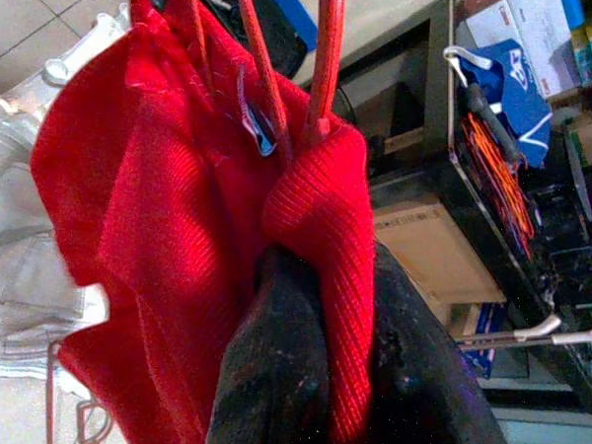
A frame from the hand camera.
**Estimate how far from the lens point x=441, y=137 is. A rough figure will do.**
804 mm

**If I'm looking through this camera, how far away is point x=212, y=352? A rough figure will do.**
85 mm

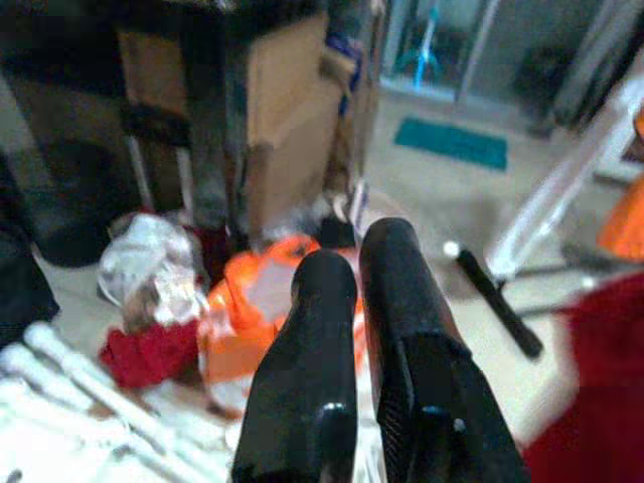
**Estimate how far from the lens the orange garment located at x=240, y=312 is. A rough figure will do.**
692 mm

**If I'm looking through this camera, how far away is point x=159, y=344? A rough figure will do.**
815 mm

